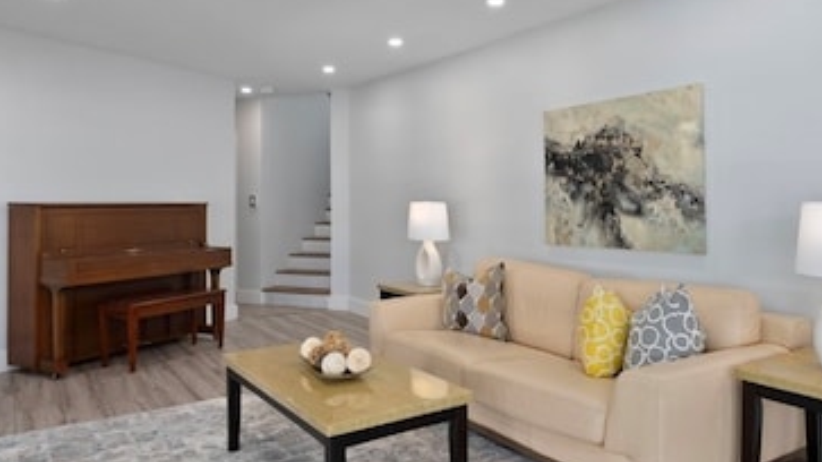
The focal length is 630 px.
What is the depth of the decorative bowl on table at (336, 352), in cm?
274.2
